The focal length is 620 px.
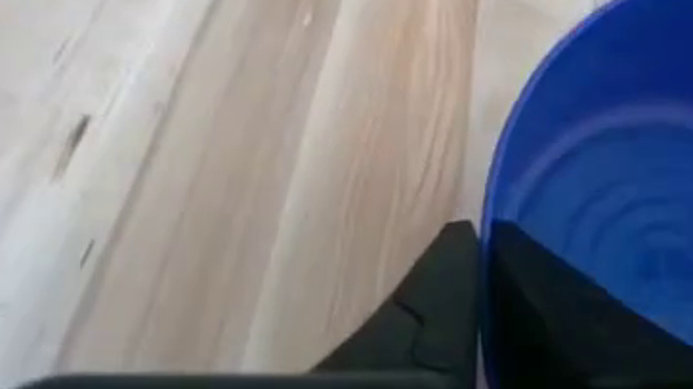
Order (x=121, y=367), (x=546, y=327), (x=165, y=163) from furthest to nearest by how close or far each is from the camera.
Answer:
(x=165, y=163) → (x=121, y=367) → (x=546, y=327)

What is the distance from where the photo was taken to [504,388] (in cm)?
9.1

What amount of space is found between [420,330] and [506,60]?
14.1 centimetres

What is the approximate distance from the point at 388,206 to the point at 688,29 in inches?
3.25

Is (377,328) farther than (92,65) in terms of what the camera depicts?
No

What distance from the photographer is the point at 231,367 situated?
13.4 cm

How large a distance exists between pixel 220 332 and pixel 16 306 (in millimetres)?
40

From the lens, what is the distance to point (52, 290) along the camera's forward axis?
135 mm

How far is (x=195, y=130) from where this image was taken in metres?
0.158

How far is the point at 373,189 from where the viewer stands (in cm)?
15.9

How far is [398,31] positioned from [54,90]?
0.094 metres

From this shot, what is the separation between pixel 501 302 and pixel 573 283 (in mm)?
13

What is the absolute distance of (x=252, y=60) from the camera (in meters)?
0.172

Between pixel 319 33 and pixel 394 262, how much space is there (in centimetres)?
7.3

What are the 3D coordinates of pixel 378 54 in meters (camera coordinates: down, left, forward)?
(-0.042, -0.010, 0.181)

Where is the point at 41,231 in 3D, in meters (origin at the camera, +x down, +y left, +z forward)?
(0.007, 0.064, 0.141)

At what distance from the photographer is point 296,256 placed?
0.148 m

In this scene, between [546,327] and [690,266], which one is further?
[690,266]

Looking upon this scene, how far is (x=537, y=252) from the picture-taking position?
0.089 m

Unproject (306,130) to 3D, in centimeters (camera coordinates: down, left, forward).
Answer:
(-1.7, 1.0, 16.4)

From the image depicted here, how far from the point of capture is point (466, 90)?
0.180 metres

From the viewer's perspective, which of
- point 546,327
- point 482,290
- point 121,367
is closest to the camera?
point 546,327

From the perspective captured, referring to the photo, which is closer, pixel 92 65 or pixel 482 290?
pixel 482 290
